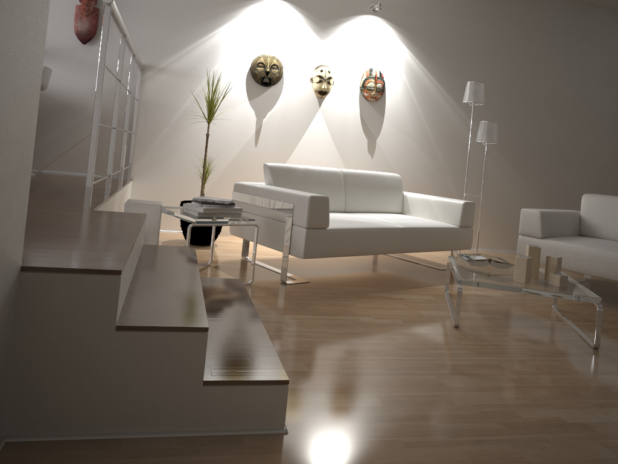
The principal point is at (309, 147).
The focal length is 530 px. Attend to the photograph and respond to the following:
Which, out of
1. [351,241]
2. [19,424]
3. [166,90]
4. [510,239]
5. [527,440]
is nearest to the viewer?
[19,424]

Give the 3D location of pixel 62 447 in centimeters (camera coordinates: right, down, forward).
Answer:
(-64, 77, 137)

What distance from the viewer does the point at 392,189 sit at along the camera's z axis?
15.1ft

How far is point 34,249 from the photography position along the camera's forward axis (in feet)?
5.19

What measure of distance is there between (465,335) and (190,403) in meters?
1.63

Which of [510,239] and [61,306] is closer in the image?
[61,306]

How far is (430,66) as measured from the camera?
548 cm

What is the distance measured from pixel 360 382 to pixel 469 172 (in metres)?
3.99

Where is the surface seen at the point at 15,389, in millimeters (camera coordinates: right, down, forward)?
(-767, 633, 1380)

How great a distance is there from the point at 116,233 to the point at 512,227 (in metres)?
4.77

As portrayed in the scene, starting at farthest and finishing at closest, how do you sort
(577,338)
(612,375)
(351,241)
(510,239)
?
(510,239)
(351,241)
(577,338)
(612,375)

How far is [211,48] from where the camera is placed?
4.94 meters

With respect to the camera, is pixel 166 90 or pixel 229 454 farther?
pixel 166 90

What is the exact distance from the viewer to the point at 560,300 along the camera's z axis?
3.63m

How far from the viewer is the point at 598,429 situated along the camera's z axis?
1763mm

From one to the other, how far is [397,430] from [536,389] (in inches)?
29.3

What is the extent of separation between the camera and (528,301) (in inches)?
138

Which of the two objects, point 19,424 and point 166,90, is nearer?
point 19,424

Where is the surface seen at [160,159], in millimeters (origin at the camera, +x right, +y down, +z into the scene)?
(-1361, 114, 4834)

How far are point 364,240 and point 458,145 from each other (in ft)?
8.06

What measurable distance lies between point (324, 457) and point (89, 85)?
4051 millimetres

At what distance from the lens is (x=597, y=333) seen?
2616 mm

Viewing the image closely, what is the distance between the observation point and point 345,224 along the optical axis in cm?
351
